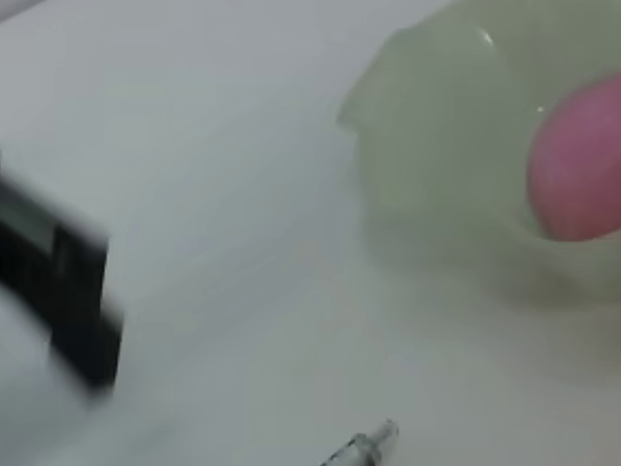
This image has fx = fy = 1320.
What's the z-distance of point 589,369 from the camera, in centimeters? 43.3 cm
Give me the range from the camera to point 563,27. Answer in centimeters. 55.5 cm
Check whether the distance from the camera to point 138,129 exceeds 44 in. no
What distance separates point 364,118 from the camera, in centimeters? 50.4 cm
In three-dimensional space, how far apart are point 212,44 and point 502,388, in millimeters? 356 mm
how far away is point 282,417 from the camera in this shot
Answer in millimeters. 451 mm
